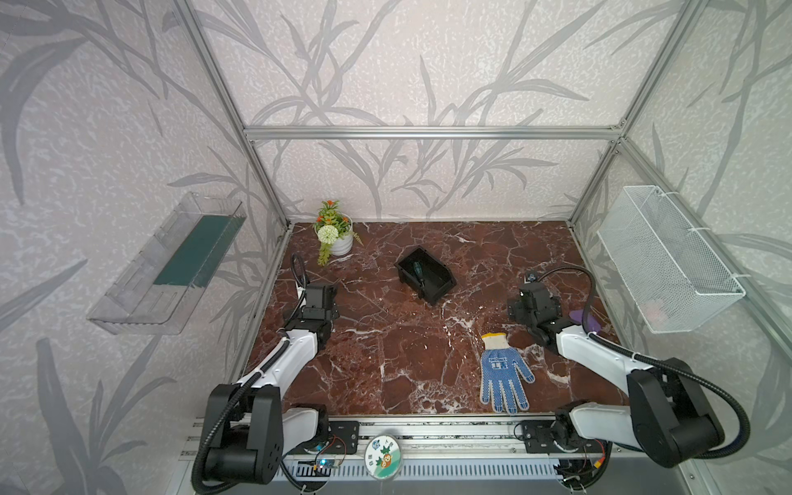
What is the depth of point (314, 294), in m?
0.695
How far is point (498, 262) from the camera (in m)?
1.110
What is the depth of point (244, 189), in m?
1.012
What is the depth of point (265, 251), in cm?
114.5
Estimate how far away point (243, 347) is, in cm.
95.1
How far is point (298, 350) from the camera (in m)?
0.556
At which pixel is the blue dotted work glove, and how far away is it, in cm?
(502, 366), 86.1 cm
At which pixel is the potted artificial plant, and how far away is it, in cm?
(333, 228), 99.0 cm
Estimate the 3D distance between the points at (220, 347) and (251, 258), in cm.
30.6
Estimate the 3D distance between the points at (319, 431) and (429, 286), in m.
0.559
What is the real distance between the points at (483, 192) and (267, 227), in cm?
84.1
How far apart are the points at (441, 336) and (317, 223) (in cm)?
55.1
